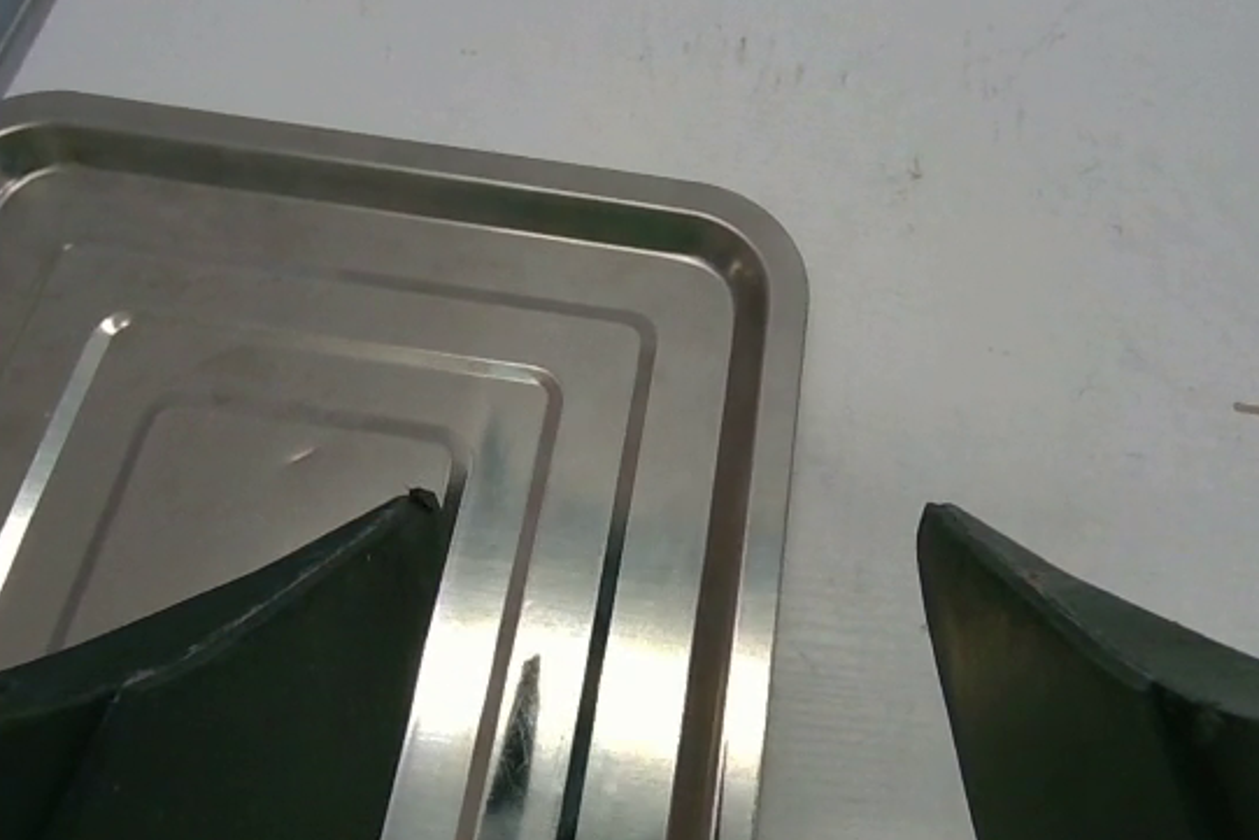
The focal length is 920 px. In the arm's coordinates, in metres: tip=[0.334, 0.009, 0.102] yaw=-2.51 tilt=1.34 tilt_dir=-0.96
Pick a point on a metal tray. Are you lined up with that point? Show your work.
Metal tray: pixel (247, 329)
Spot straight below the gripper: (658, 636)
Error right in the image ≈ -0.119 m
Error up in the image ≈ 0.081 m
Image right, in the arm's axes = (cos(yaw), sin(yaw)) = (cos(-2.51), sin(-2.51)) = (-0.807, -0.590)
Image up, in the arm's axes = (-sin(yaw), cos(yaw)) = (0.590, -0.807)
Move = error right · image right + error up · image up = -0.119 · (-0.807, -0.590) + 0.081 · (0.590, -0.807) = (0.144, 0.005) m
Goal = tip + move = (0.334, 0.009) + (0.144, 0.005) = (0.478, 0.014) m
Distance to move = √(0.144² + 0.005²) = 0.144 m
Lined up (within 0.02 m)? 0.144 ≥ 0.02, so no
